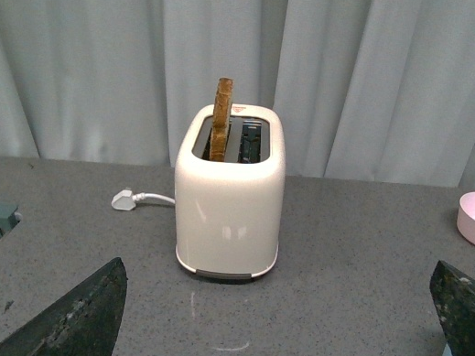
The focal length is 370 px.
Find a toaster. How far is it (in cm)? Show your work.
Pixel: (228, 198)
Opposite edges: (175, 192), (283, 192)
Size in the image = 283 - 175 = 108 px
Real size: about 12.2 cm
Depth = focal length * real size / size in the image = 370 * 12.2 / 108 = 41.8 cm
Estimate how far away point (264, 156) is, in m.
0.42
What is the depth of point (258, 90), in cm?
63.3
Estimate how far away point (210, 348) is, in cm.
39.0
